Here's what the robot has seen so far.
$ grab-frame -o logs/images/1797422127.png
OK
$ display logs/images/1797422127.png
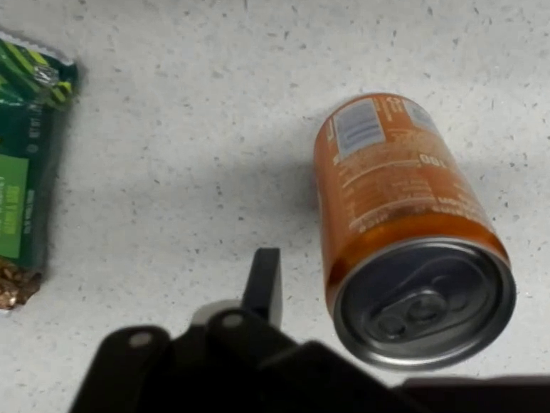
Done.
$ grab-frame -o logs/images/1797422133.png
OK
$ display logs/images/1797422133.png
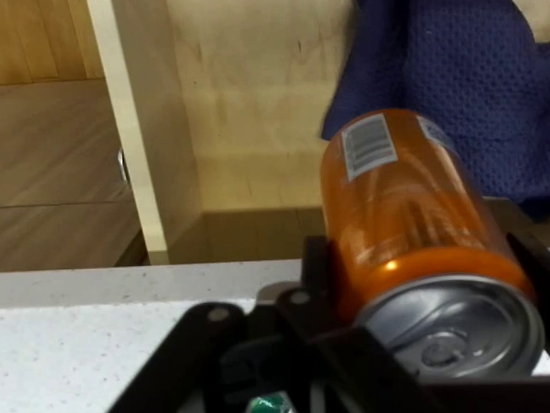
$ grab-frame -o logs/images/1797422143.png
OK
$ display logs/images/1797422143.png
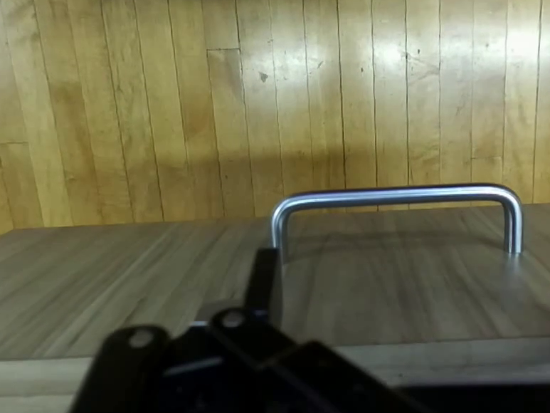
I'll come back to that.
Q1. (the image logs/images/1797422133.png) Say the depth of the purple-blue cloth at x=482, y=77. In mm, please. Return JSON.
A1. {"result_mm": 299}

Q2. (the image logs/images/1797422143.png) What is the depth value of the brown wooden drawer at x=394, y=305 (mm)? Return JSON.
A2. {"result_mm": 178}

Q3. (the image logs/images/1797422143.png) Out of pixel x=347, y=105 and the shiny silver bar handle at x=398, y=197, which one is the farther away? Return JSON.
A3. {"result": "pixel x=347, y=105"}

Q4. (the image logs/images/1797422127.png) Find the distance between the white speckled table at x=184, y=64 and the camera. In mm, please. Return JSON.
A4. {"result_mm": 219}

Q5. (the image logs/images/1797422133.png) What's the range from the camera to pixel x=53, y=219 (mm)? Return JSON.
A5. {"result_mm": 462}

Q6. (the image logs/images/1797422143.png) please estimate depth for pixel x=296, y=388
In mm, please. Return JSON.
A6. {"result_mm": 87}

